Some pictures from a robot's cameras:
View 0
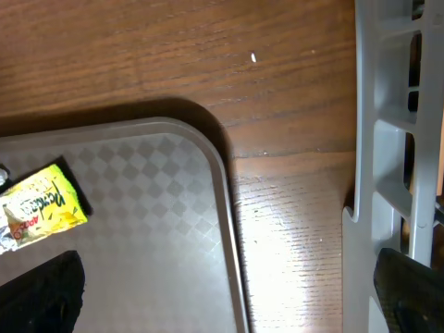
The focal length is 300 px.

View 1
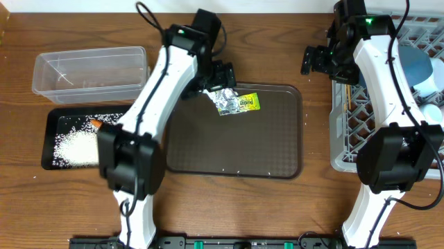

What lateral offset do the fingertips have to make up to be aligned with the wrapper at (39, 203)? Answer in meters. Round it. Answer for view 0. left by 0.16
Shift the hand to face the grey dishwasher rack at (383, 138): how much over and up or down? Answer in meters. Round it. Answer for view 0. right by 0.08, then up by 0.02
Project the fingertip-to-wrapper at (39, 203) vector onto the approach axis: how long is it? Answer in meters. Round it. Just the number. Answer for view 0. 0.15
